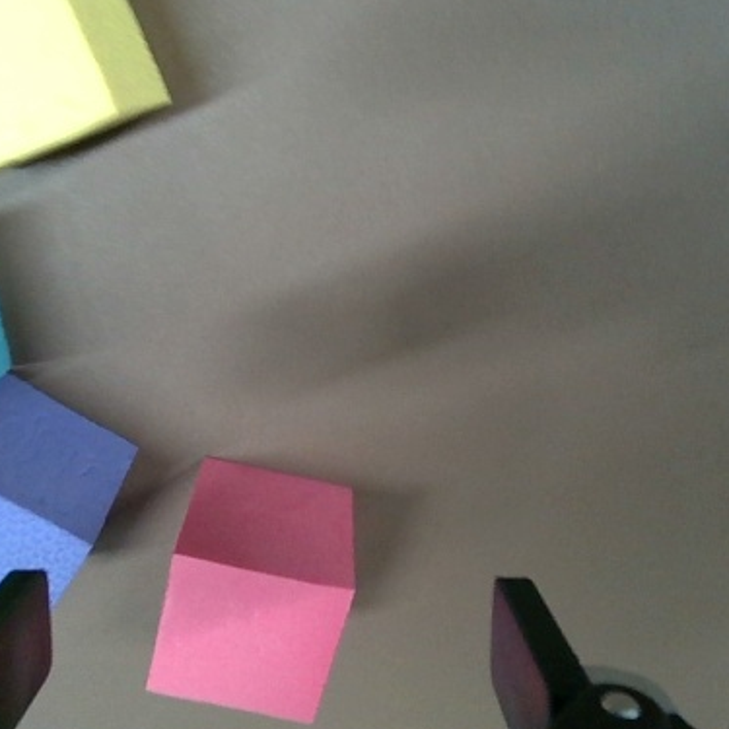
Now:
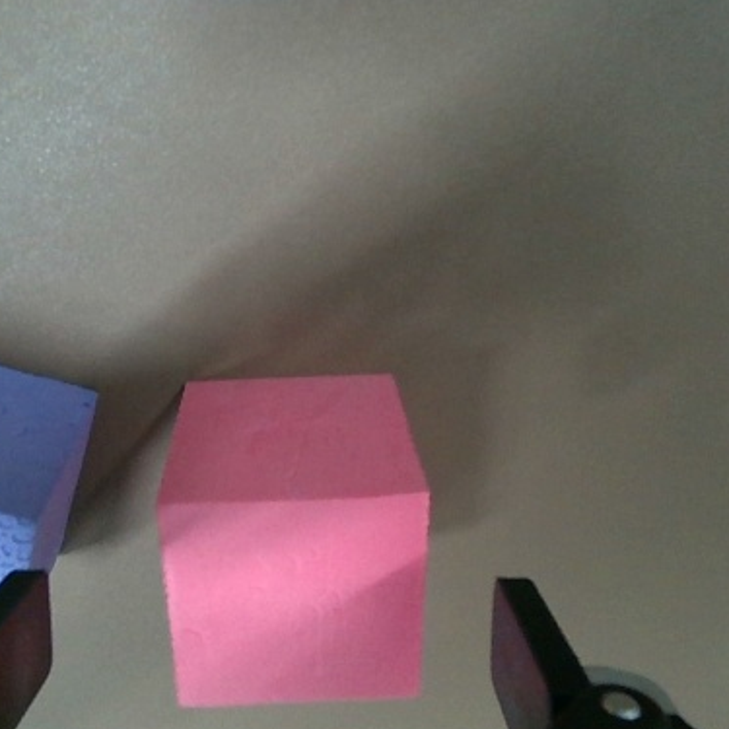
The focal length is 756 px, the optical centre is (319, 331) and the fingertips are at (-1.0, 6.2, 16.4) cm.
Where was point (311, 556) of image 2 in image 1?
[265, 612]
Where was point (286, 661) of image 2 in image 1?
[229, 677]
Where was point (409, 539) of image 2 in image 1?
[334, 617]
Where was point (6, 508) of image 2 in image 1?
[75, 531]
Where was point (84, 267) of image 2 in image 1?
[154, 359]
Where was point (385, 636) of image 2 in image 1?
[301, 677]
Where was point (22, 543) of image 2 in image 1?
[78, 556]
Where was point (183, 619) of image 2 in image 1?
[167, 633]
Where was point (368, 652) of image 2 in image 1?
[286, 684]
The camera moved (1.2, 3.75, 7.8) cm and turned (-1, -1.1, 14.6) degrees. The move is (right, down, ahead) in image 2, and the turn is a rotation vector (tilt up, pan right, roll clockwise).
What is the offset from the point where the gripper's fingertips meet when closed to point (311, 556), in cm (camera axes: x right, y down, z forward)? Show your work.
Match in image 1: (265, 612)
Lens distortion: small
Without the rotation = (265, 612) rotated by (1, 1.1, -14.6) degrees = (350, 600)
Shift in y = 600 - 556 = 44 px
Pixels from centre = 600 - 331 = 269 px
Depth = (focal length * move down - pixels from centre * move ahead) / shift = (756 * 3.75 - 269 * 7.8) / 44 = (2835 - 2098.2) / 44 = 736.8 / 44 = 16.7 cm
Right of the camera = (x - centre x) * depth / focal length = (311 - 319) * 16.7 / 756 = -0.2 cm
Down from the camera = (y - centre y) * depth / focal length = (556 - 331) * 16.7 / 756 = 5.0 cm
From the fingertips = (right, down, depth) - fingertips = (-0.2, 5.0, 16.7) - (-1.0, 6.2, 16.4) = (0.8, -1.2, 0.3) cm
Is that point where the fingertips would close? maybe
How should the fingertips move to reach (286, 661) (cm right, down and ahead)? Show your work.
Match in image 1: (229, 677)
Lens distortion: small
Without the rotation = (229, 677) rotated by (1, 1.1, -14.6) degrees = (332, 671)
Shift in x = 332 - 286 = 46 px
Pixels from centre = 332 - 319 = 13 px
Depth = (focal length * move right - pixels from centre * move ahead) / shift = (756 * 1.2 - 13 * 7.8) / 46 = (907.2 - 101.4) / 46 = 805.8 / 46 = 17.5 cm
Right of the camera = (x - centre x) * depth / focal length = (286 - 319) * 17.5 / 756 = -0.8 cm
Down from the camera = (y - centre y) * depth / focal length = (661 - 331) * 17.5 / 756 = 7.6 cm
From the fingertips = (right, down, depth) - fingertips = (-0.8, 7.6, 17.5) - (-1.0, 6.2, 16.4) = (0.2, 1.4, 1.1) cm
Is that point where the fingertips would close? maybe
